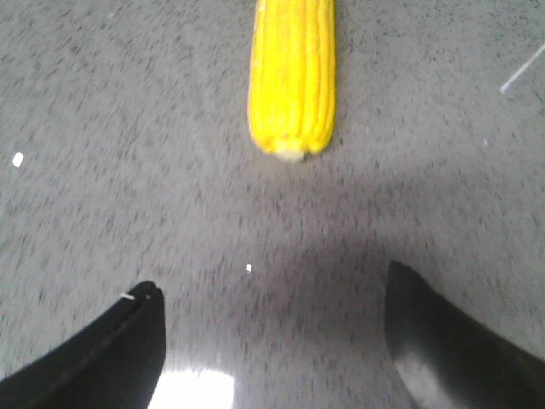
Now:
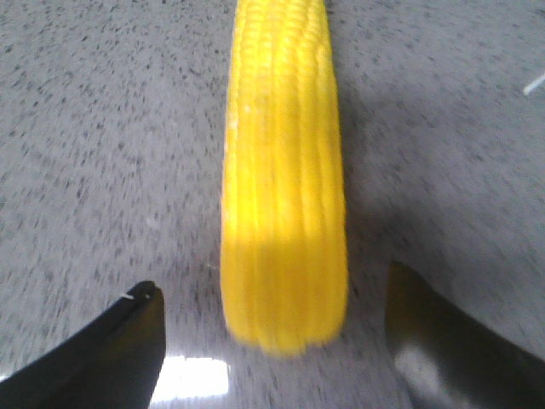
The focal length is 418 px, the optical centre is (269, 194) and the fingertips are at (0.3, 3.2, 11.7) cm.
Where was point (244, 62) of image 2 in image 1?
out of view
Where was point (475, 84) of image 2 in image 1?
[433, 12]
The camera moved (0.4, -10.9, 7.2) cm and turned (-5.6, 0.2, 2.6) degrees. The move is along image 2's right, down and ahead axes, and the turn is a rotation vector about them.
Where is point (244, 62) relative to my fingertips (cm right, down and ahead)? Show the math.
Same point in image 1: out of view, so can't triangulate
Depth by eye ~ 17.5 cm
Right of the camera = (x - centre x) * depth / focal length = (244 - 269) * 17.5 / 418 = -1.0 cm
Down from the camera = (y - centre y) * depth / focal length = (62 - 194) * 17.5 / 418 = -5.5 cm
From the fingertips = (right, down, depth) - fingertips = (-1.0, -5.5, 17.5) - (0.3, 3.2, 11.7) = (-1.3, -8.7, 5.8) cm
Would closing now pinch that exact spot? no
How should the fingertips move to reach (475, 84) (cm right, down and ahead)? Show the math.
Same point in image 1: (433, 12)
Lens distortion: small
With the camera's turn undone = (433, 12) rotated by (5.6, -0.2, -2.6) degrees = (430, -46)
Shift in y = -46 - 84 = -130 px
Pixels from centre = -46 - 194 = -240 px
Depth = (focal length * move down - pixels from centre * move ahead) / shift = (418 * (-10.9) - (-240) * 7.2) / (-130) = (-4556.2 - (-1728)) / (-130) = -2828.2 / (-130) = 21.8 cm
Right of the camera = (x - centre x) * depth / focal length = (475 - 269) * 21.8 / 418 = 10.7 cm
Down from the camera = (y - centre y) * depth / focal length = (84 - 194) * 21.8 / 418 = -5.7 cm
From the fingertips = (right, down, depth) - fingertips = (10.7, -5.7, 21.8) - (0.3, 3.2, 11.7) = (10.4, -8.9, 10.1) cm
Would closing now pinch that exact spot? no
